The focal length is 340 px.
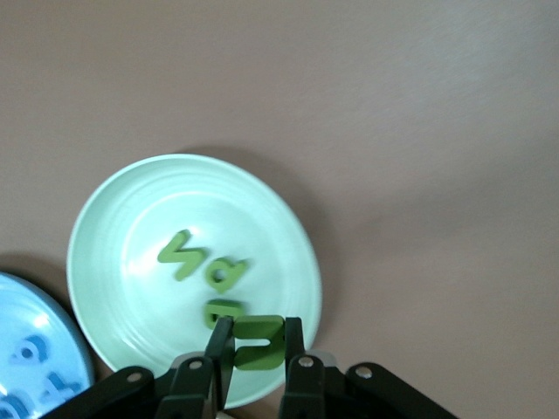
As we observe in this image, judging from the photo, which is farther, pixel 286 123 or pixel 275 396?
pixel 275 396

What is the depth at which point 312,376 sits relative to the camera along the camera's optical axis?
0.353ft

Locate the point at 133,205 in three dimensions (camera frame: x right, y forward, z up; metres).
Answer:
(-0.118, 0.268, 0.004)

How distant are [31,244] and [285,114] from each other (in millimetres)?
256

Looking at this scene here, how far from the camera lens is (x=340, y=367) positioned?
0.271 m

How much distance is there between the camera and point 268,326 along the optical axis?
0.491 ft

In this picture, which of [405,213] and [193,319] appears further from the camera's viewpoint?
[193,319]

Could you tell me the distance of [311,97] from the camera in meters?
0.242

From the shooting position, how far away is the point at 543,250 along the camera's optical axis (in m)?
0.232

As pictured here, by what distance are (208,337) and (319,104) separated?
0.674ft

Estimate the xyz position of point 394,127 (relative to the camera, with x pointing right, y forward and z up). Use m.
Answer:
(0.079, 0.236, 0.059)

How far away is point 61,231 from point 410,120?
30.1 cm

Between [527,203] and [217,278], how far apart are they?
229 mm

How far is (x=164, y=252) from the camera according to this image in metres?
0.272

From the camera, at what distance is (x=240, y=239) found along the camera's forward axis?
26.3 cm

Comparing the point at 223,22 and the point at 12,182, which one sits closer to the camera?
the point at 223,22

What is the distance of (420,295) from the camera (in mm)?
251

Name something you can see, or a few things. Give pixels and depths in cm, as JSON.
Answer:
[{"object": "green letter", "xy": [274, 343], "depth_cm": 14.9}]
